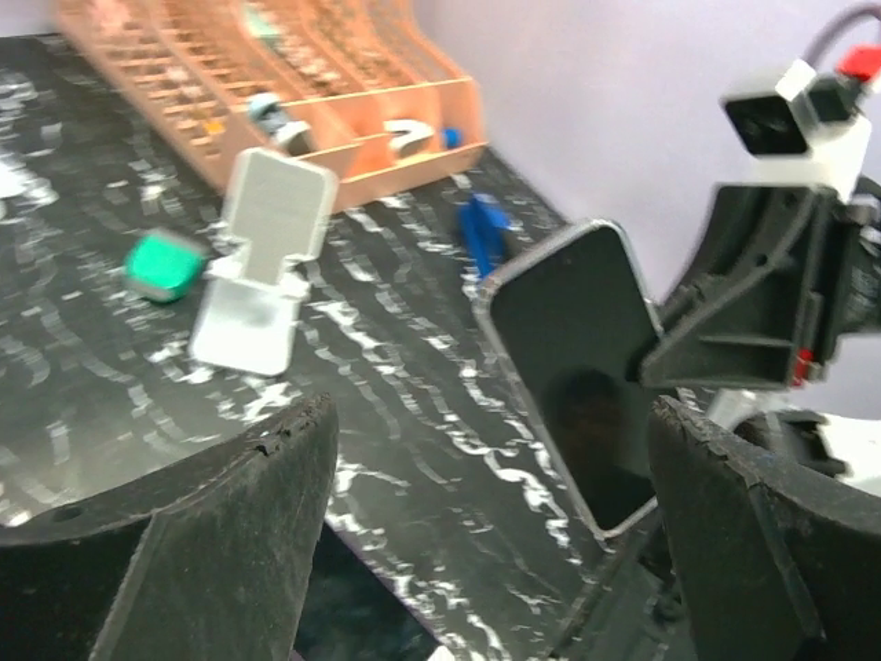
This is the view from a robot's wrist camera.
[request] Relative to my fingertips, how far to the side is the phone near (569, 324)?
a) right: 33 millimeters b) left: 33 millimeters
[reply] a
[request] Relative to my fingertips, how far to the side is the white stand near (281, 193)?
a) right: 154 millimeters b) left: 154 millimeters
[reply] b
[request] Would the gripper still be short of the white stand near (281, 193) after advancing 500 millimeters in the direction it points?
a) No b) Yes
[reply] a
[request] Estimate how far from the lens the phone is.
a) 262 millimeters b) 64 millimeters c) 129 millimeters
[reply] a
